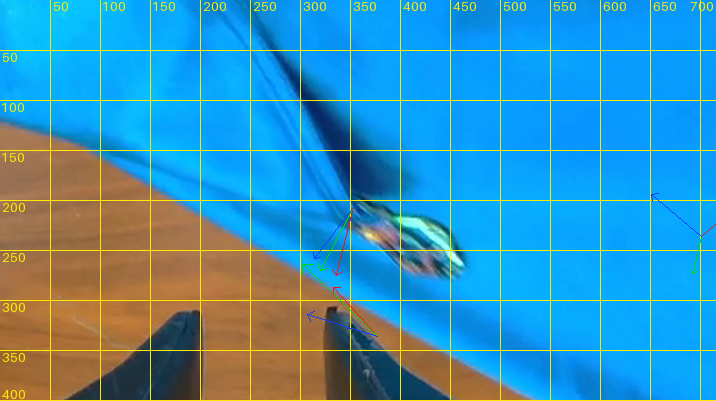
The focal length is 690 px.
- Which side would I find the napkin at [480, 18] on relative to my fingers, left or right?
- right
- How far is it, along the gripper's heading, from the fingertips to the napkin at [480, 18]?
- 0.095 m
